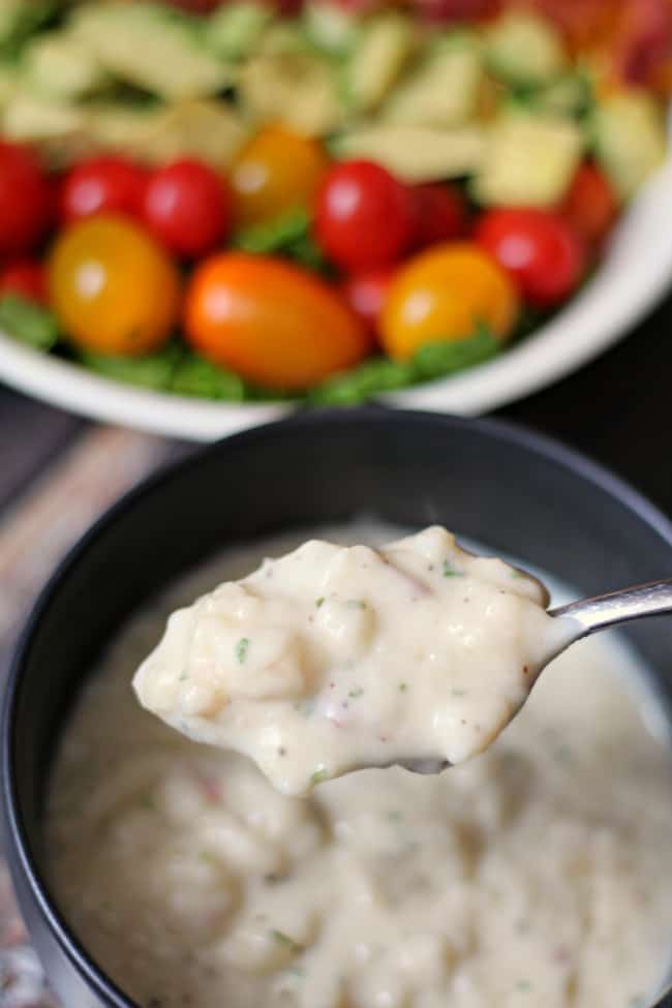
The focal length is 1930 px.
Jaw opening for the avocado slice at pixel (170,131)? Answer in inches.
0.5 inches
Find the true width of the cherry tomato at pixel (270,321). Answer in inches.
0.9 inches
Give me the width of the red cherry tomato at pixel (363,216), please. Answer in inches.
0.9 inches
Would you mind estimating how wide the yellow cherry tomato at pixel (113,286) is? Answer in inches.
0.9 inches
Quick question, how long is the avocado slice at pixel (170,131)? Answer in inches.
1.3 inches
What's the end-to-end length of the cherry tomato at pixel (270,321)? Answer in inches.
1.4 inches
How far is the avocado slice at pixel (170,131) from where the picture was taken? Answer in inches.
15.6 inches
